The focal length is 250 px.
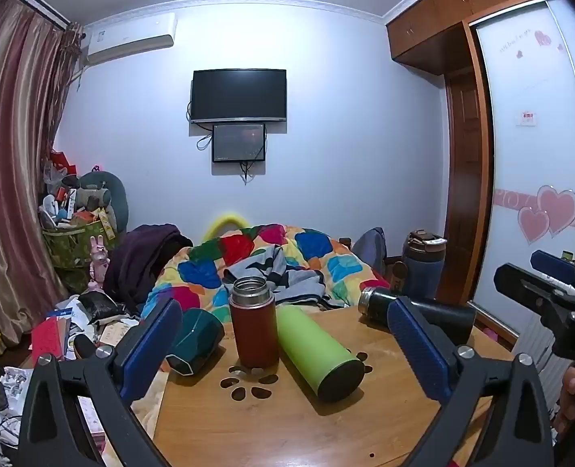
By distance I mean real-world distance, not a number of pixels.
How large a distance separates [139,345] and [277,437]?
0.742ft

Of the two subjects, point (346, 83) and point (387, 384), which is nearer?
point (387, 384)

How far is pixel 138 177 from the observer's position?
1.721 metres

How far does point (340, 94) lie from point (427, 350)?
222.2 centimetres

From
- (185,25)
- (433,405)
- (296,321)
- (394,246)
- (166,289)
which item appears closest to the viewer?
(433,405)

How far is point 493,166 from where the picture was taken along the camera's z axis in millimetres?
1116

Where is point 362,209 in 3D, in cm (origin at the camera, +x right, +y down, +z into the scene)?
(68.0, -21.4, 217.2)

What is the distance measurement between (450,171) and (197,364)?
9.079 ft

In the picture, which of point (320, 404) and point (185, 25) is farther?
point (185, 25)

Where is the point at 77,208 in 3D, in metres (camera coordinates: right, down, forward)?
(-1.605, -0.178, 1.382)

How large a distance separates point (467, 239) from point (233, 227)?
2237mm

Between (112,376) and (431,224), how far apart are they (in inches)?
111.87

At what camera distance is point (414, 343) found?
0.082 meters

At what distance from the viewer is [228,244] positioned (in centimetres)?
97.2

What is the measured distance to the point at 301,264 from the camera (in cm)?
103.1

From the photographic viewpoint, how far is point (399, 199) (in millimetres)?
2223

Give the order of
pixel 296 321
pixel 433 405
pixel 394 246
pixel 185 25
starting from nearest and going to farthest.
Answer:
pixel 433 405 → pixel 296 321 → pixel 185 25 → pixel 394 246

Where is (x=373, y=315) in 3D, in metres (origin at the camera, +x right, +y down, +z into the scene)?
(0.149, 0.144, 0.398)

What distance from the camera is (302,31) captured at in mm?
1652

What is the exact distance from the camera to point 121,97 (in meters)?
1.509

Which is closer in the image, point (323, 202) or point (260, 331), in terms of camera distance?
point (260, 331)

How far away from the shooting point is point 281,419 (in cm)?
22.8

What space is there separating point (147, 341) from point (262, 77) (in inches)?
80.36
